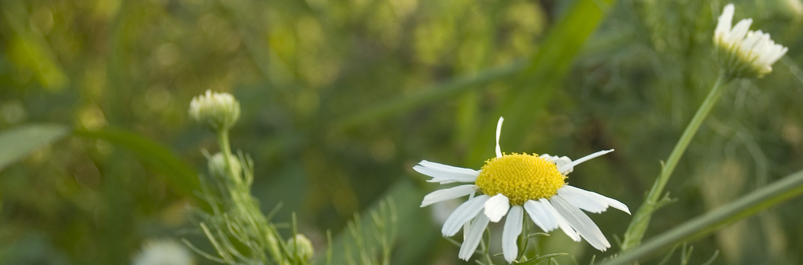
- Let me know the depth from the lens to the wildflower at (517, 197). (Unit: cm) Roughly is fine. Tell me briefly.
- About 13 cm.
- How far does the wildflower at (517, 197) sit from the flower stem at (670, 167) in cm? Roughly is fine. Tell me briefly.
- Around 3 cm, point to point.
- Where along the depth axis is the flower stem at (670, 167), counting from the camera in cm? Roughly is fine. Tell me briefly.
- The depth is 14 cm.
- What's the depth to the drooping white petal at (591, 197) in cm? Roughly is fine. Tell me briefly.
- Somewhere near 12 cm.
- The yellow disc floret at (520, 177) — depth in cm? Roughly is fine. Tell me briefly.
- Roughly 13 cm from the viewpoint.
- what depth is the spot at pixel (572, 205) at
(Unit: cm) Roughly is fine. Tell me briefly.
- The spot at pixel (572, 205) sits about 13 cm away.
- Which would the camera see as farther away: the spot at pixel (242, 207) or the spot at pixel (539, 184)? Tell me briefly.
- My answer is the spot at pixel (242, 207).
